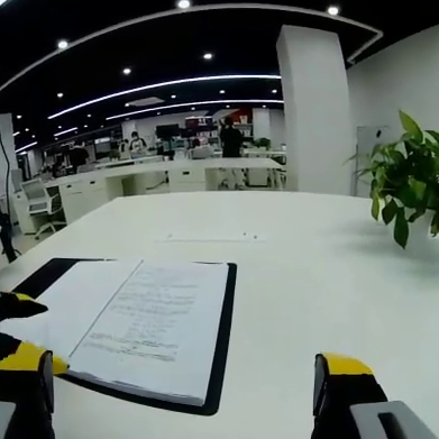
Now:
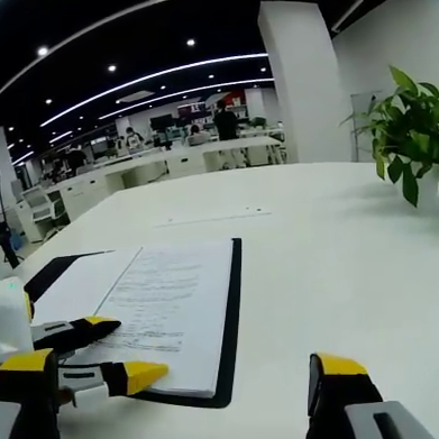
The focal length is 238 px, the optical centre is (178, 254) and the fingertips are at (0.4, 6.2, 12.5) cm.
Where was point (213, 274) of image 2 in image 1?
[209, 295]
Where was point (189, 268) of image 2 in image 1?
[186, 287]
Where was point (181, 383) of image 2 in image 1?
[174, 390]
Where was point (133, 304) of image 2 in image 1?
[132, 314]
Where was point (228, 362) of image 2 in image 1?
[218, 375]
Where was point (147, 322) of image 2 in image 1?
[145, 332]
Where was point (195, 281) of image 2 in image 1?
[192, 299]
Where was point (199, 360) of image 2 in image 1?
[191, 371]
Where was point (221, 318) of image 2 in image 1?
[214, 335]
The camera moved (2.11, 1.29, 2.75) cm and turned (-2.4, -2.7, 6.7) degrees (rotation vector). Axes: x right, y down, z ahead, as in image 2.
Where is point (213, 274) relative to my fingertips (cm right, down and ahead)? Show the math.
Match in image 1: (209, 295)
Lens distortion: small
Corrected for the turn = (209, 295) rotated by (2.4, 2.7, -6.7) degrees = (224, 281)
Parallax in x = 224 - 213 = 11 px
Pixels from centre = 224 - 178 = 46 px
Depth = (focal length * move right - pixels from centre * move ahead) / parallax = (238 * 2.11 - 46 * 2.75) / 11 = (502.18 - 126.5) / 11 = 375.68 / 11 = 34.2 cm
Right of the camera = (x - centre x) * depth / focal length = (213 - 178) * 34.2 / 238 = 5.0 cm
Down from the camera = (y - centre y) * depth / focal length = (274 - 254) * 34.2 / 238 = 2.9 cm
From the fingertips = (right, down, depth) - fingertips = (5.0, 2.9, 34.2) - (0.4, 6.2, 12.5) = (4.6, -3.3, 21.7) cm
Between the fingers? no
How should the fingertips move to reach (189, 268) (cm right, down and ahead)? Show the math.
Match in image 1: (186, 287)
Lens distortion: too large to triangulate
Depth by eye: about 37.2 cm
Right of the camera = (x - centre x) * depth / focal length = (189 - 178) * 37.2 / 238 = 1.7 cm
Down from the camera = (y - centre y) * depth / focal length = (268 - 254) * 37.2 / 238 = 2.2 cm
From the fingertips = (right, down, depth) - fingertips = (1.7, 2.2, 37.2) - (0.4, 6.2, 12.5) = (1.3, -4.0, 24.7) cm
Between the fingers? no
